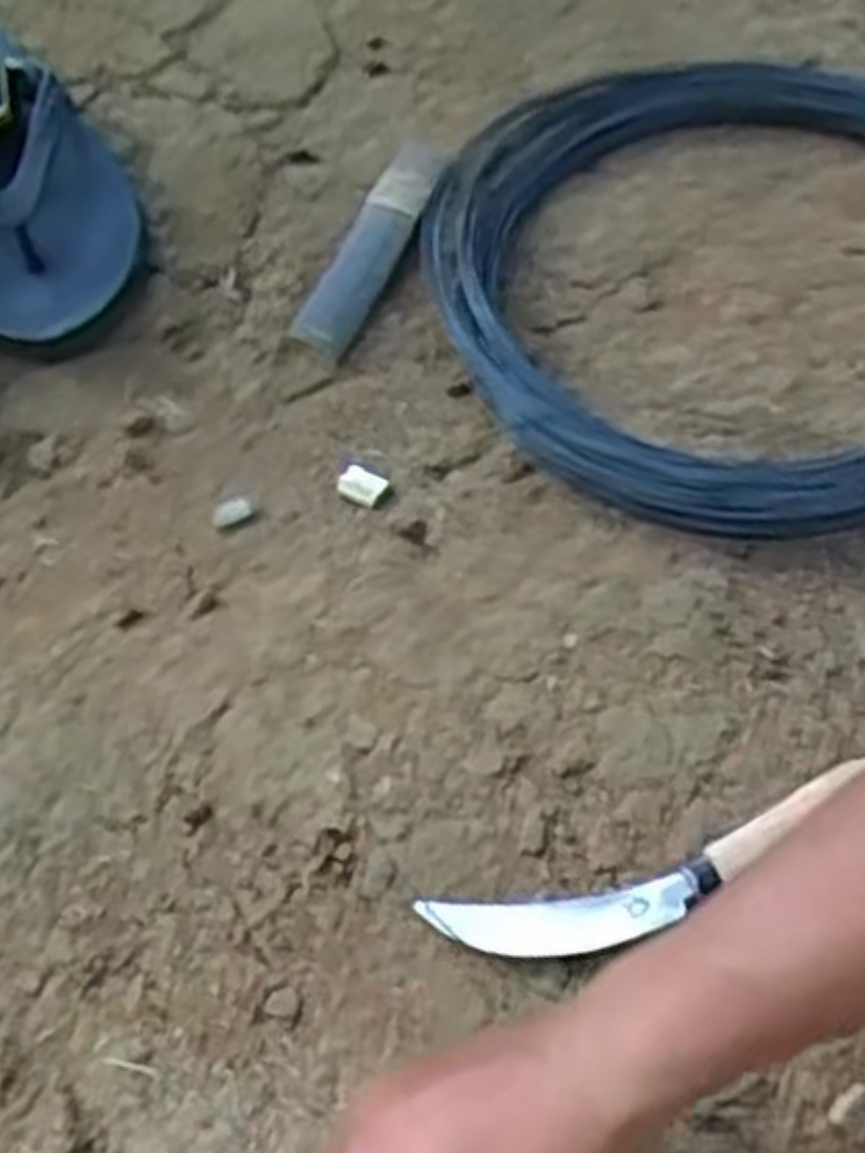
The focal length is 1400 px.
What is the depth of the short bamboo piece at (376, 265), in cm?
77.8
